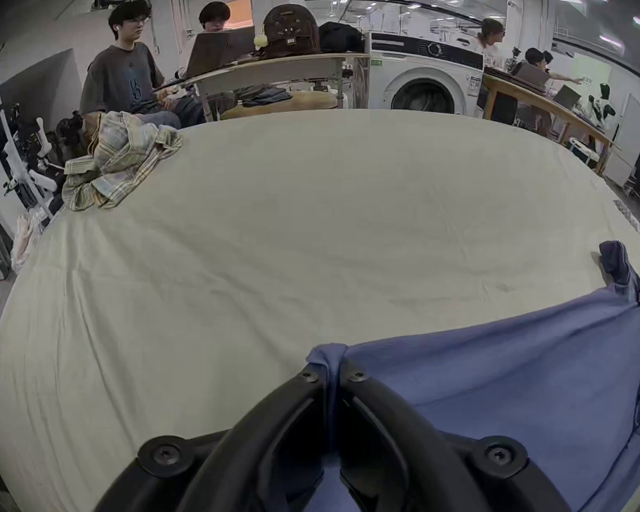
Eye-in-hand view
The spot at pixel column 243, row 110 has a depth from the camera of 121.4 centimeters.
In this image, the depth of the spot at pixel column 385, row 117 is roughly 53.4 centimeters.
In this image, the depth of the spot at pixel column 297, row 282 is roughly 20.6 centimeters.
